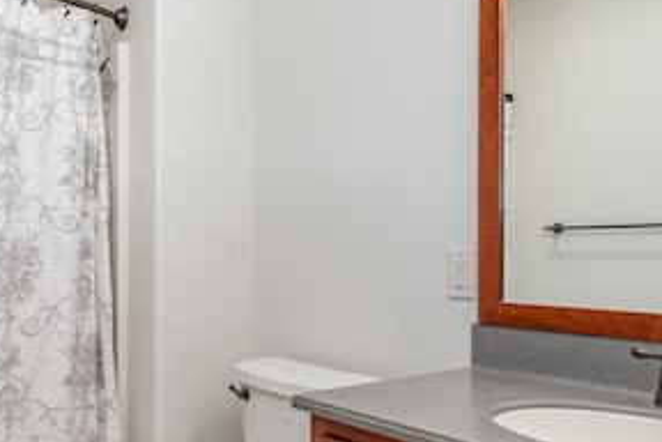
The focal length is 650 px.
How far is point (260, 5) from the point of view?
2.22 m

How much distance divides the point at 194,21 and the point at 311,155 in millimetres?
582

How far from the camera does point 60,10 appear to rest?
2006 mm

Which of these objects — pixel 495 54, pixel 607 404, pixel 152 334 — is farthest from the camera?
pixel 152 334

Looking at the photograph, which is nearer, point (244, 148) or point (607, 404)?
point (607, 404)

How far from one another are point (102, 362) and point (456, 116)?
1.26 m

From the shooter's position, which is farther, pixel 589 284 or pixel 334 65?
pixel 334 65

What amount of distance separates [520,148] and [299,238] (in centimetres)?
73

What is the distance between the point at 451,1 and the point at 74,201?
119 cm

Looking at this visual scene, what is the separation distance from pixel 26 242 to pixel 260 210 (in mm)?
772

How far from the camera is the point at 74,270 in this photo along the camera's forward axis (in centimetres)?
194

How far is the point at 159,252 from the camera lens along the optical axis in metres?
1.96

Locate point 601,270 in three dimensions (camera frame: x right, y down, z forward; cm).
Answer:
(50, 11, 140)

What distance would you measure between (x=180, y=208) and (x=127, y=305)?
0.38m

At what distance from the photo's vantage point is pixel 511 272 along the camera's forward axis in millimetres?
1515

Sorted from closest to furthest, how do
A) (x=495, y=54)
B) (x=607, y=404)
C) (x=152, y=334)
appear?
1. (x=607, y=404)
2. (x=495, y=54)
3. (x=152, y=334)

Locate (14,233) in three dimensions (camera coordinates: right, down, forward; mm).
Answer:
(-953, 33, 1809)

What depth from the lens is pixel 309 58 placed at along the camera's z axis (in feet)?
6.70

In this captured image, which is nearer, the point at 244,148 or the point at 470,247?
the point at 470,247

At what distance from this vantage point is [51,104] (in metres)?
1.94

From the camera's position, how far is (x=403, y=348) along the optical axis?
5.66 ft

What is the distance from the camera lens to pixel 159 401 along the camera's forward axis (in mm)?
1918

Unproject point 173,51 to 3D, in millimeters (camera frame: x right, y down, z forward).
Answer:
(-503, -524, 2031)
